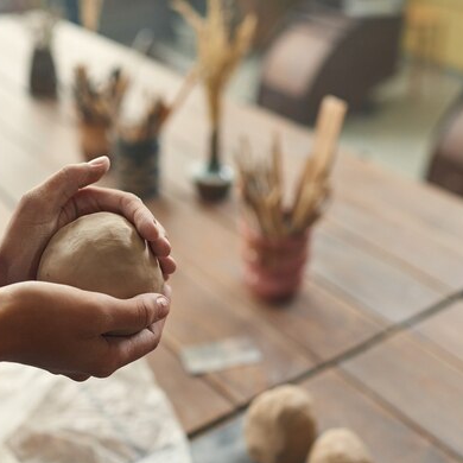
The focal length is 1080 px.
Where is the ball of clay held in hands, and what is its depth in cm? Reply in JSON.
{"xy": [101, 258], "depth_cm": 97.6}
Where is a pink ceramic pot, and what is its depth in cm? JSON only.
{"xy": [273, 262], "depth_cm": 136.2}
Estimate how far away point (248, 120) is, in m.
1.913
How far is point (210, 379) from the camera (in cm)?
125.4
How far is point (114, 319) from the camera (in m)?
0.923
